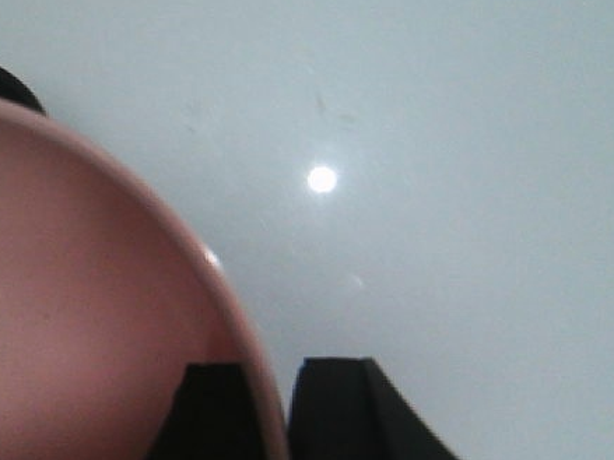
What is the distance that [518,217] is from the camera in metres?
0.367

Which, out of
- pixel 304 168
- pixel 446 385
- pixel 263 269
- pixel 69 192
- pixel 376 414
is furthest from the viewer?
pixel 304 168

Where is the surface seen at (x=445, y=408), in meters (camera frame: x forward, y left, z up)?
(0.323, -0.063, -0.082)

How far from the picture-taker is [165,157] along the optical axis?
38.8cm

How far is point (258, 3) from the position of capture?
438mm

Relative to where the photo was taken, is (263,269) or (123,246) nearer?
(123,246)

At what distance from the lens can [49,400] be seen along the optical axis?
0.147 meters

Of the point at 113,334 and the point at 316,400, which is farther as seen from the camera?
the point at 113,334

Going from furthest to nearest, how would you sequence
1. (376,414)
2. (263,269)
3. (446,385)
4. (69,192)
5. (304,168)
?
(304,168) → (263,269) → (446,385) → (69,192) → (376,414)

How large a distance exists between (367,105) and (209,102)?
0.304 feet

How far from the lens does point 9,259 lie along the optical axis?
0.463 ft

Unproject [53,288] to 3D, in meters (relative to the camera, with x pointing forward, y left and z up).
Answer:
(0.144, 0.054, -0.013)

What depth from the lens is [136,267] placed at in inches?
5.66

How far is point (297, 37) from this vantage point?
1.394 ft

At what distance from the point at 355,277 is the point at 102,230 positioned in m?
0.224

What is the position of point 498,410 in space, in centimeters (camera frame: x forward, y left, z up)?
(32.3, -8.7, -8.2)

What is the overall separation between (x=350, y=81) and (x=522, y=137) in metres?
0.102

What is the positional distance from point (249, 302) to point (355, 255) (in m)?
0.060

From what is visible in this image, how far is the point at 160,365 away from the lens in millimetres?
146

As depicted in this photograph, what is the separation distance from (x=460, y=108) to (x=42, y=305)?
0.303m

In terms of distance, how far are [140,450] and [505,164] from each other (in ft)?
0.942

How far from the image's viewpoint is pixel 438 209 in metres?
0.370

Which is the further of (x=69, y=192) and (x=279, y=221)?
(x=279, y=221)
